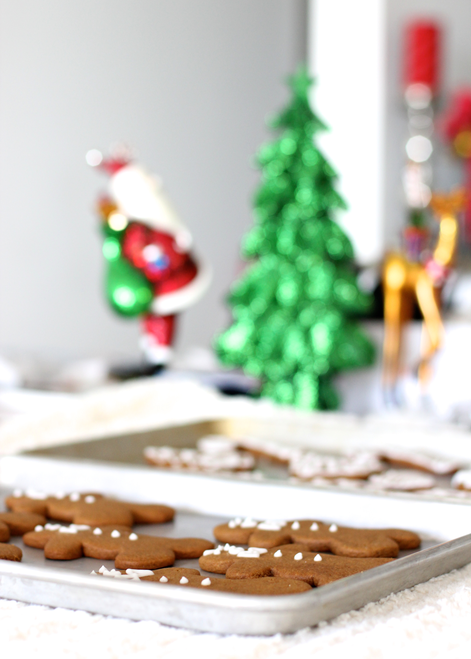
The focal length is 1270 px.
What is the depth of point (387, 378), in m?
1.196
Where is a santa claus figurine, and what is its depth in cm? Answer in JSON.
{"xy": [146, 258], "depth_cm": 104.0}
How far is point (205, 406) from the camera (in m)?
0.934
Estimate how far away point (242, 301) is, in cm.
125.7
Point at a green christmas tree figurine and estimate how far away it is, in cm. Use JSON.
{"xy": [297, 273], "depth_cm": 124.8}
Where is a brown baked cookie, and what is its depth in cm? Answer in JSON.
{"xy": [212, 583], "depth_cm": 58.5}
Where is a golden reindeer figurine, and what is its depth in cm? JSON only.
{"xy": [420, 290], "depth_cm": 117.5}
